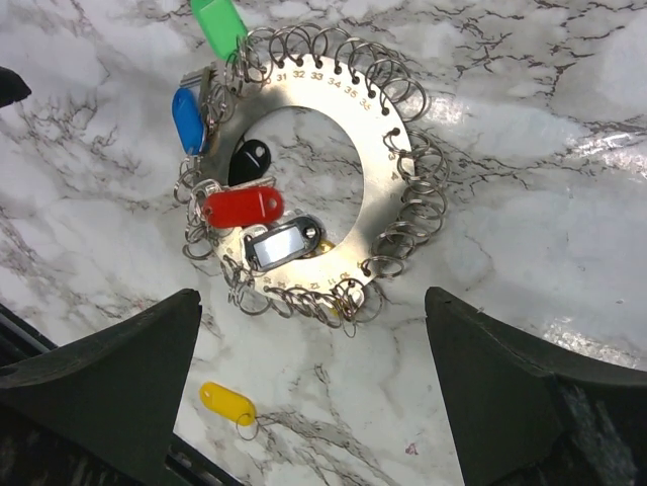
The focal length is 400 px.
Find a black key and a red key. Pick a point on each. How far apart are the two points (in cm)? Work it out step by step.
Black key: pixel (250, 162), depth: about 23.9 cm
Red key: pixel (248, 207), depth: about 23.4 cm
Difference across the image: about 2.7 cm
Depth difference = 23.9 - 23.4 = 0.5 cm
Total distance = sqrt(difference across the image^2 + depth difference^2) = sqrt(2.7^2 + 0.5^2) = 2.7 cm
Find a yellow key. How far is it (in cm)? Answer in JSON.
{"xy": [220, 400], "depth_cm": 28.8}
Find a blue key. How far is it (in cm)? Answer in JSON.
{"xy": [187, 118], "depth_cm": 24.1}
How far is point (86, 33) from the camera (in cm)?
27.9
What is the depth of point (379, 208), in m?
0.21
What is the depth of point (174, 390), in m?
0.12
